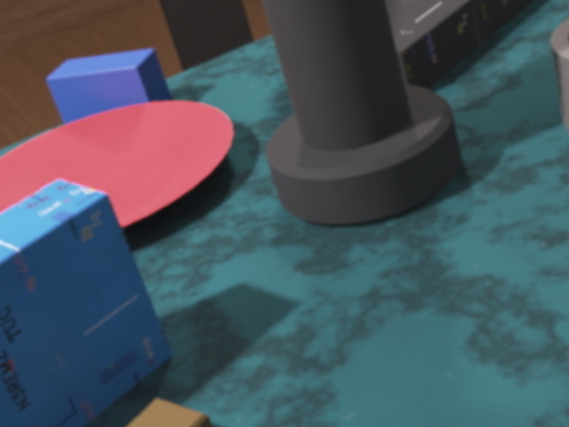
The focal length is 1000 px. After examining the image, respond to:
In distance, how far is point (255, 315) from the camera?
0.475 m

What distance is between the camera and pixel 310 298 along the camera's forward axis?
1.555 feet

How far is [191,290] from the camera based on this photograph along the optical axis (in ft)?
1.669

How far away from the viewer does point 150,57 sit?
70.6 centimetres

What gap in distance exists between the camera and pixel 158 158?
64.9cm

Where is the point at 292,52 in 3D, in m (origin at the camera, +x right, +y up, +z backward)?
(0.004, 0.081, -0.499)

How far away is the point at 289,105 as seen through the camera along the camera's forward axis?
0.678m

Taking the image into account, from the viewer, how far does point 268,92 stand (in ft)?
2.320

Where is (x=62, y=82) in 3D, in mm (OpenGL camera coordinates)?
(-157, 93, -714)

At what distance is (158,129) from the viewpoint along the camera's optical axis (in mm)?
674

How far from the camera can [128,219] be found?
1.830 ft
